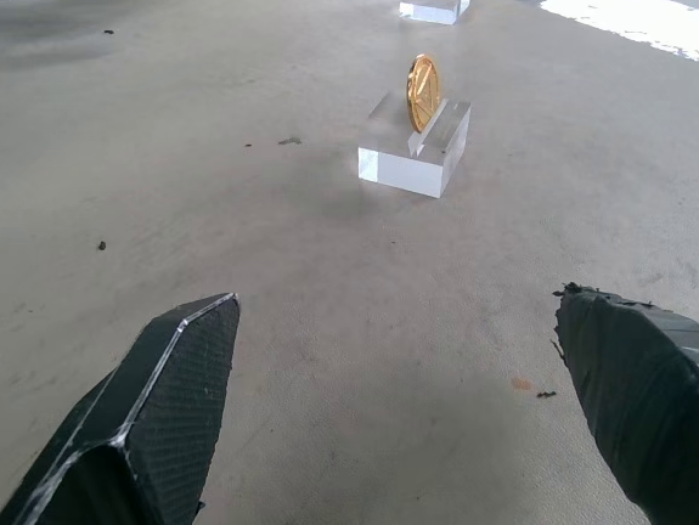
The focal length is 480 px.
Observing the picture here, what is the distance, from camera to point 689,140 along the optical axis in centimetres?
20.1

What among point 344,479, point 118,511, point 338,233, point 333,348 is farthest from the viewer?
point 338,233

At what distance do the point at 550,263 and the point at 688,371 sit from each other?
9.1 cm

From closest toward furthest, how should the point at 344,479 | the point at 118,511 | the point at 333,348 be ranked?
the point at 118,511
the point at 344,479
the point at 333,348

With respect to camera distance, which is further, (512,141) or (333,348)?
(512,141)

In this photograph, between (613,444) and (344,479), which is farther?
(344,479)

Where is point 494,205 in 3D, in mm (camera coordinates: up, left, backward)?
(21, -53, -176)

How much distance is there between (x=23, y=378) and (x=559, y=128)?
0.22m

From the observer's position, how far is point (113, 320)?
143mm

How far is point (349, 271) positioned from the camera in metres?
0.15

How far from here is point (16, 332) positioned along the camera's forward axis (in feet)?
0.46

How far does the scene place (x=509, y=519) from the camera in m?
0.10

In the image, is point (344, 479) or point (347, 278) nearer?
point (344, 479)

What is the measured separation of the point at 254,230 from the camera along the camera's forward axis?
6.69 inches

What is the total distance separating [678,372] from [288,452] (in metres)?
0.08

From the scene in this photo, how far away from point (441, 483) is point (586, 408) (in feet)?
0.12

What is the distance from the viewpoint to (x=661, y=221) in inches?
6.55

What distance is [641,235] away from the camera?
0.16 m

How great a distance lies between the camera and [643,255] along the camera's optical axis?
0.509 feet

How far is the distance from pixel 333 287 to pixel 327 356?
2.6 centimetres

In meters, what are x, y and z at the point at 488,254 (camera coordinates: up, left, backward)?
(0.003, -0.046, -0.159)

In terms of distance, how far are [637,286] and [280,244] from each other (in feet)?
0.38

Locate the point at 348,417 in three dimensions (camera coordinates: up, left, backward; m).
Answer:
(-0.039, 0.000, -0.119)
